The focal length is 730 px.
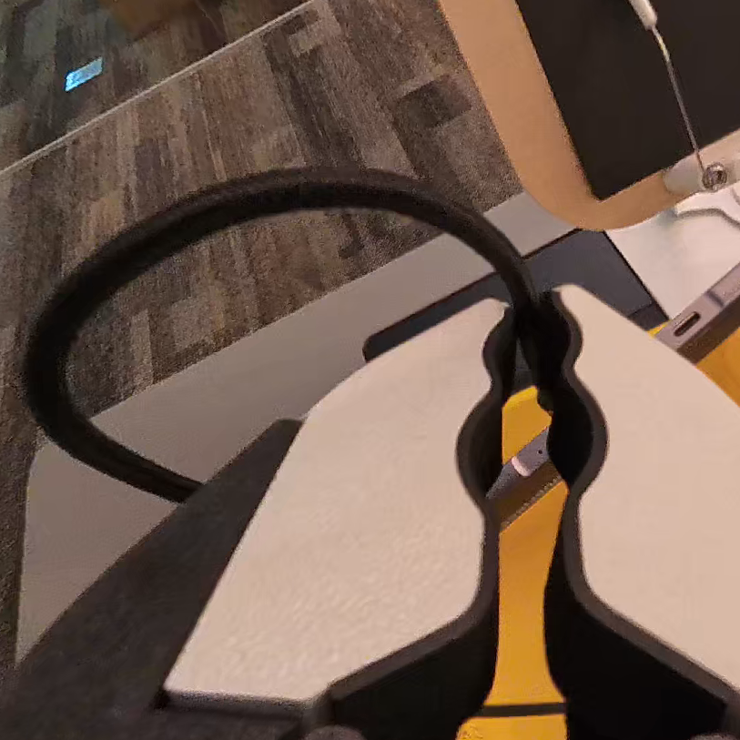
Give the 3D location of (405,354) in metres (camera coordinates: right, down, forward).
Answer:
(0.007, -0.002, 0.110)

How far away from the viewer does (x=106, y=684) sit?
0.234 ft

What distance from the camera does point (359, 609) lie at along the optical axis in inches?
2.89

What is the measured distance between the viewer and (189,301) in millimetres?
1943

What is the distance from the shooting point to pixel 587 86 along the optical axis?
29.3cm

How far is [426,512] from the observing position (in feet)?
0.271

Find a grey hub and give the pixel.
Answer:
[718,316]

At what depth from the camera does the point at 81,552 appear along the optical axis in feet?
1.810

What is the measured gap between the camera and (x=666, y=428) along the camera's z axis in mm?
89

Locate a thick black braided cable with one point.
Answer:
[150,235]

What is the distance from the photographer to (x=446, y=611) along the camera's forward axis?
7.2 centimetres

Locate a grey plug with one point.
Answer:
[524, 471]
